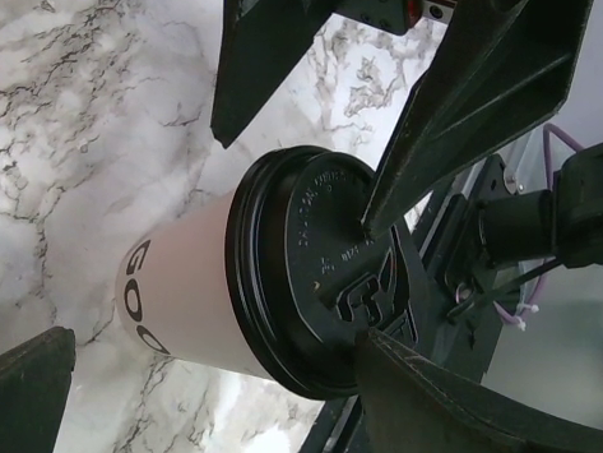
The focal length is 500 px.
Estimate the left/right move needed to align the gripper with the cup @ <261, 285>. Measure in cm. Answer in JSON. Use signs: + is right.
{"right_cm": 1.5}
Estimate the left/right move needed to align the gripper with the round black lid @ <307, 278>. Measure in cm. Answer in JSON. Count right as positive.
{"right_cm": 2.9}
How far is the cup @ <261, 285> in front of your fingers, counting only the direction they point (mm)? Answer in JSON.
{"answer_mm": 13}
